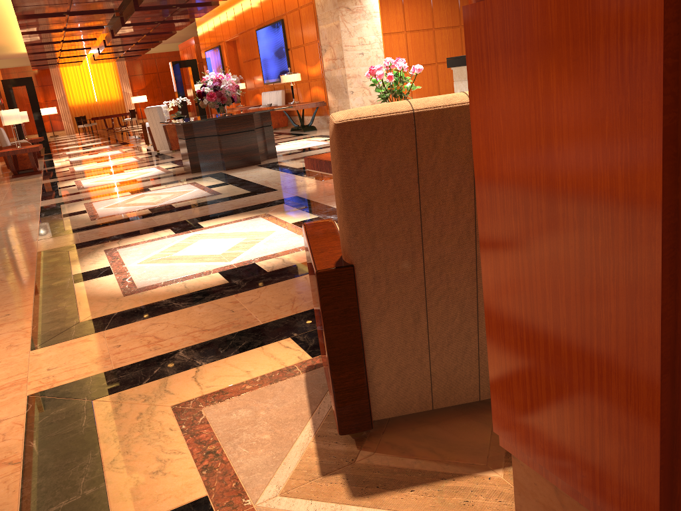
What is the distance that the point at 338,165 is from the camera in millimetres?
1452

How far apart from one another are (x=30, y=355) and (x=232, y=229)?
83.0 inches

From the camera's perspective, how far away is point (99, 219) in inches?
230

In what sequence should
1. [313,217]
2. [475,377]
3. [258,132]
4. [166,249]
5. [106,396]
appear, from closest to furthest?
1. [475,377]
2. [106,396]
3. [166,249]
4. [313,217]
5. [258,132]

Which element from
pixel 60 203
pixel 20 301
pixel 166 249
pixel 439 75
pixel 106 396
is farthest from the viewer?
pixel 439 75

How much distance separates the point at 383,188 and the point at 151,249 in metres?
3.26

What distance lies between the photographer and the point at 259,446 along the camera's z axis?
1.79 metres

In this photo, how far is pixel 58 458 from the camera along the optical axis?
6.12 feet

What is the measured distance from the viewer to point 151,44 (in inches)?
927

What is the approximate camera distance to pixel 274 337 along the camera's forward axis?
2.55 metres

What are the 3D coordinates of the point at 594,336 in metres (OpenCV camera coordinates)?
(0.35, 0.14, 0.82)

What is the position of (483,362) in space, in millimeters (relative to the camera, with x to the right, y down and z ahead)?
(416, 382, 1720)

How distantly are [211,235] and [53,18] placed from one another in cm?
1225

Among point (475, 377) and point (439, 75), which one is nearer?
point (475, 377)

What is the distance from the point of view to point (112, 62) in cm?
3238

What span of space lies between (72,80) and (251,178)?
94.7 feet

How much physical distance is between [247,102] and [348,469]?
1872 cm

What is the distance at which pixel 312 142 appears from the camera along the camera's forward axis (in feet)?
34.8

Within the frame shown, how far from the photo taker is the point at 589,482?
2.93ft

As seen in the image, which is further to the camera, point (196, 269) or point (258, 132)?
point (258, 132)

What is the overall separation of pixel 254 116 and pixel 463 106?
7374 mm

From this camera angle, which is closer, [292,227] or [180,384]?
[180,384]

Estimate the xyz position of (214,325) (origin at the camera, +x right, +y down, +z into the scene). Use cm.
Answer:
(-59, 44, 277)
